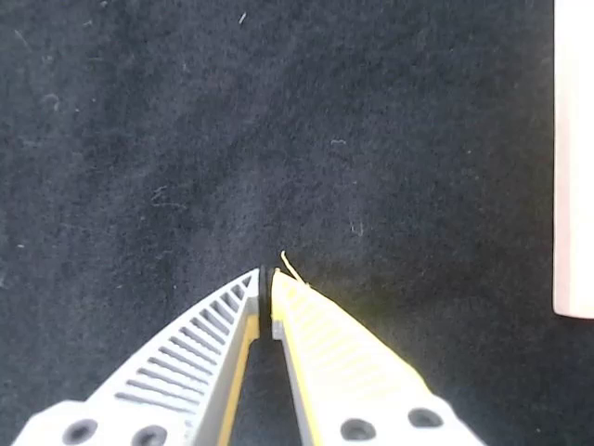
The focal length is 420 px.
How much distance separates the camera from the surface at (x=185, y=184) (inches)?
Somewhere near 5.3 inches.
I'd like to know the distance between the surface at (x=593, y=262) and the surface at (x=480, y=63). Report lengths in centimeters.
About 7.2 centimeters apart.
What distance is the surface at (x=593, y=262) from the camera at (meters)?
Estimated at 0.130 meters.
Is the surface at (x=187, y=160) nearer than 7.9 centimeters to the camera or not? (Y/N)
N.
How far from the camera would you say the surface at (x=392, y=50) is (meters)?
0.140 meters from the camera.
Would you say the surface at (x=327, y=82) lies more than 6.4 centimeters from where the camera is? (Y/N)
Y.
